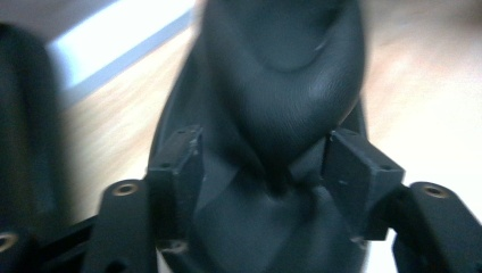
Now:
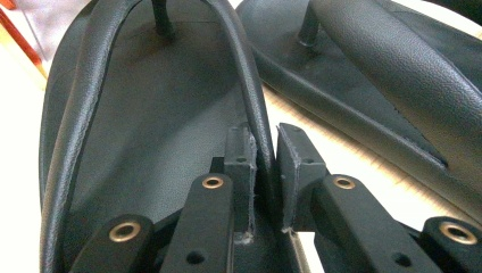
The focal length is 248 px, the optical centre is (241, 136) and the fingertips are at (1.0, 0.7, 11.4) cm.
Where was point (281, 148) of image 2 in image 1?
[24, 237]
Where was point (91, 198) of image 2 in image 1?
out of view
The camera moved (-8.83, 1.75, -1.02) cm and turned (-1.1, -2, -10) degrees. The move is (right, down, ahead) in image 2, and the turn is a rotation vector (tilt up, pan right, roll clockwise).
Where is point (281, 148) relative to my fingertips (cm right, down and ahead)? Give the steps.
Same point in image 1: (24, 237)
Lens distortion: small
Corrected for the turn = (24, 237) rotated by (1.1, 2, 10) degrees = (27, 192)
Shift in x = 27 - 281 = -254 px
Pixels from centre = 27 - 241 = -214 px
Depth = (focal length × move right - pixels from centre × move ahead) / shift = (248 × (-8.83) - (-214) × (-1.02)) / (-254) = (-2189.84 - 218.28) / (-254) = -2408.12 / (-254) = 9.5 cm
Right of the camera = (x - centre x) × depth / focal length = (281 - 241) × 9.5 / 248 = 1.5 cm
Down from the camera = (y - centre y) × depth / focal length = (148 - 136) × 9.5 / 248 = 0.5 cm
From the fingertips = (right, down, depth) - fingertips = (1.5, 0.5, 9.5) - (1.0, 0.7, 11.4) = (0.5, -0.2, -1.9) cm
Between the fingers? yes
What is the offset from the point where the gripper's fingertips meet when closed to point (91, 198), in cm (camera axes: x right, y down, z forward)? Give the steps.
Same point in image 1: out of view, so can't triangulate
Depth ≈ 10.4 cm
Right of the camera = (x - centre x) × depth / focal length = (91 - 241) × 10.4 / 248 = -6.3 cm
Down from the camera = (y - centre y) × depth / focal length = (198 - 136) × 10.4 / 248 = 2.6 cm
From the fingertips = (right, down, depth) - fingertips = (-6.3, 2.6, 10.4) - (1.0, 0.7, 11.4) = (-7.3, 1.9, -1.0) cm
Between the fingers? no
